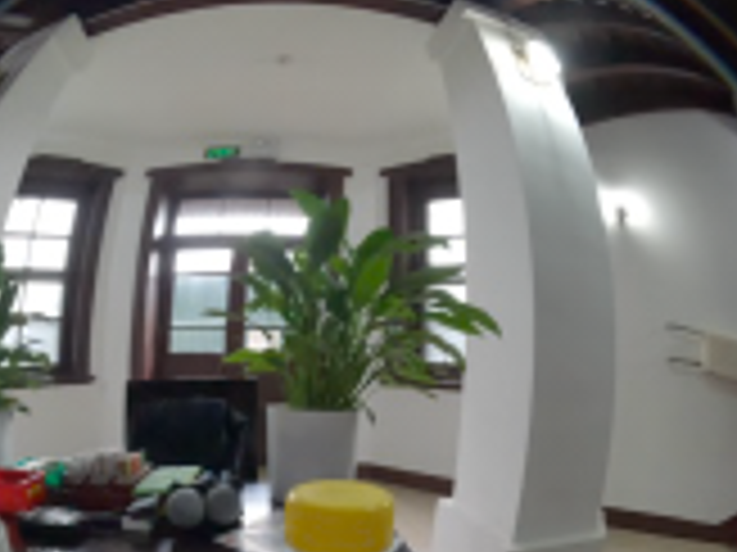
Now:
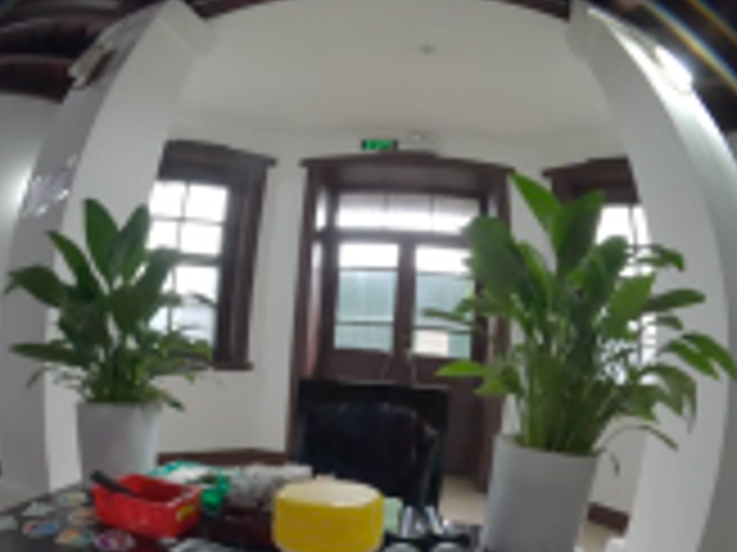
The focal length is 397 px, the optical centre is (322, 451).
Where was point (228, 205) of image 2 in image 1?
[76, 219]
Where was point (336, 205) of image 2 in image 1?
[175, 214]
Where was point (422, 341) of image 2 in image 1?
[254, 341]
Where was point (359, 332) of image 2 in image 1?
[195, 336]
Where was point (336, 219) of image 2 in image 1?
[174, 227]
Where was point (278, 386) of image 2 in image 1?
[119, 396]
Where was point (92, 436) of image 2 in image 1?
out of view
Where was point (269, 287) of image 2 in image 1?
[108, 298]
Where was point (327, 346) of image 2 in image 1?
[163, 351]
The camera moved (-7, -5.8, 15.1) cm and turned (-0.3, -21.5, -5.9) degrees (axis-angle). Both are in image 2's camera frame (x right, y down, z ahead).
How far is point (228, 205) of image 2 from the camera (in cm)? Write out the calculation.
In image 1: (76, 219)
Lens distortion: too large to triangulate
Depth ≈ 322.0 cm
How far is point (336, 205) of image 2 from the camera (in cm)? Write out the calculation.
In image 1: (175, 214)
Lens distortion: too large to triangulate
Depth ≈ 334.8 cm
